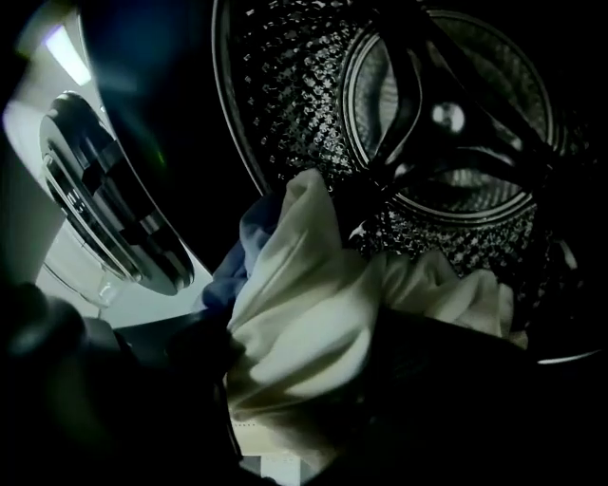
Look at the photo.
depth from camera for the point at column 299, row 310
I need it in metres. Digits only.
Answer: 0.071
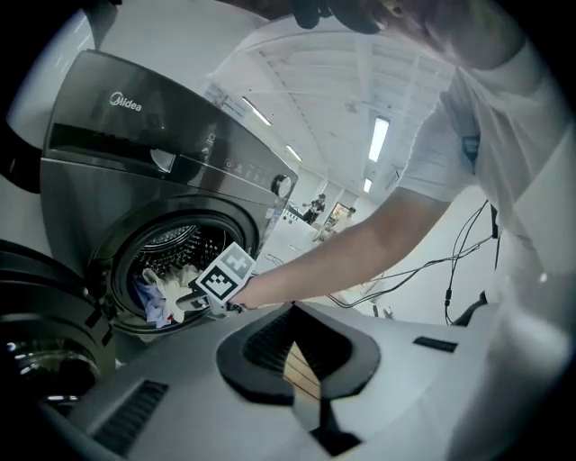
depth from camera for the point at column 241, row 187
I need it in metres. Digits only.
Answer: 0.278
